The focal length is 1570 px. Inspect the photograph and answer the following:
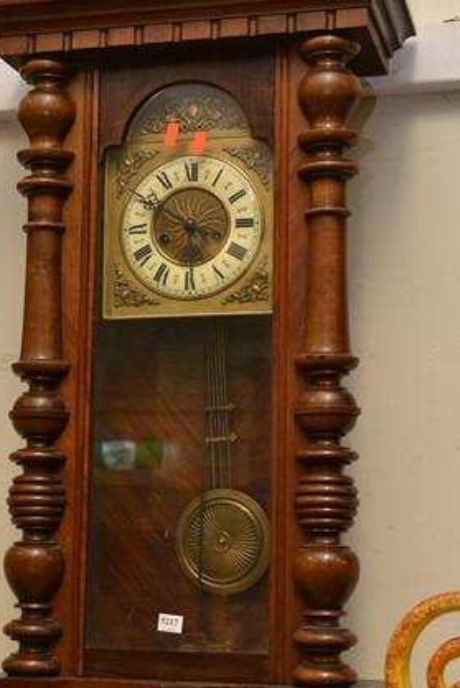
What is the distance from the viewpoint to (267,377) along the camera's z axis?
147 centimetres

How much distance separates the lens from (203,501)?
1479 millimetres

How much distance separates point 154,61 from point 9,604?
0.59m

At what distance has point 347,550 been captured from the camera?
142 centimetres

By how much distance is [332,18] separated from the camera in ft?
4.81

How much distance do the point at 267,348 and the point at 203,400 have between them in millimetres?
82

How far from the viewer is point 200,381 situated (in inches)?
59.0

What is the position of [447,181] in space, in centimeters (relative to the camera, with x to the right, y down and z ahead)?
(22, -17, 161)

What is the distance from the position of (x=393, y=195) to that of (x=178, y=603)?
47cm

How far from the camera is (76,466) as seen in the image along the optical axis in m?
1.49

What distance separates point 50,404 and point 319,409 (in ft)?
0.86

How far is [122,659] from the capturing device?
57.6 inches

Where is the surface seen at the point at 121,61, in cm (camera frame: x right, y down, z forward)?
(-11, -28, 155)

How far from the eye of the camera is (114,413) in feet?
4.96

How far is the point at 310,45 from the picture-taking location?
58.0 inches

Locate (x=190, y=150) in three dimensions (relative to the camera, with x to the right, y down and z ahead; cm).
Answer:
(-4, -19, 152)

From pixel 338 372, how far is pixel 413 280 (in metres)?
0.20

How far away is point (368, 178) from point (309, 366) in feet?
0.92
